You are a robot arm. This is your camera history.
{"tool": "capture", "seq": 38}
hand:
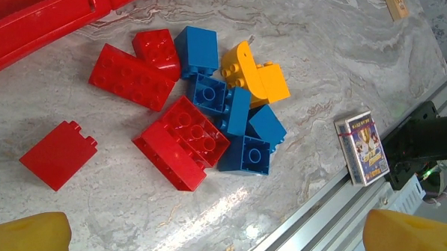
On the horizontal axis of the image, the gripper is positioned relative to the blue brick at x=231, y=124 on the left.
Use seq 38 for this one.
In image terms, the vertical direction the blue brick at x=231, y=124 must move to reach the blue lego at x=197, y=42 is up.
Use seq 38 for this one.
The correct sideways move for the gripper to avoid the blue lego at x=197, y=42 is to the right.
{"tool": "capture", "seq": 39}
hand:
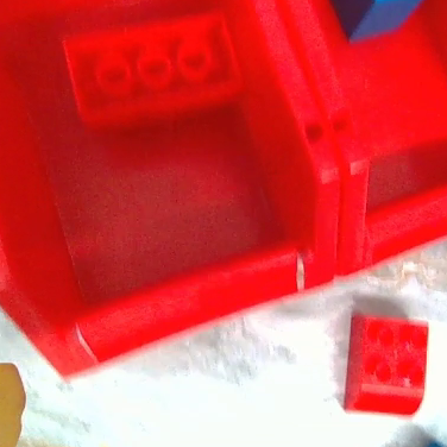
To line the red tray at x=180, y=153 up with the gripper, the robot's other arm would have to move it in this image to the right.
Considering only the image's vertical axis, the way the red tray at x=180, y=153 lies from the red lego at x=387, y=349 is up.
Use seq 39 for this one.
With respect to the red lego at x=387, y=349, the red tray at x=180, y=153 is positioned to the left in the frame.
